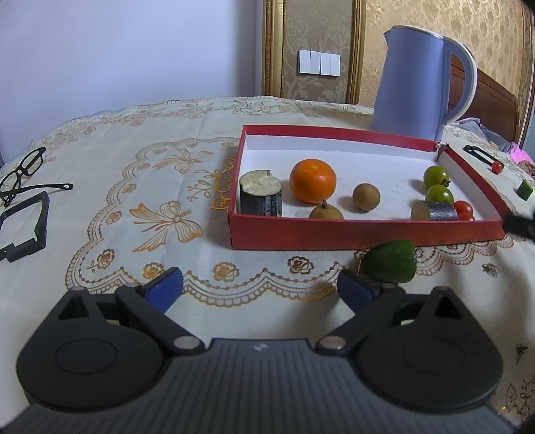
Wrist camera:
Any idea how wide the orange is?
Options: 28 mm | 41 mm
41 mm

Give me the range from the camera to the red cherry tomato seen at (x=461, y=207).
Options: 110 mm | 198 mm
198 mm

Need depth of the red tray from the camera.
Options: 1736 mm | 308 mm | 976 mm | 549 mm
308 mm

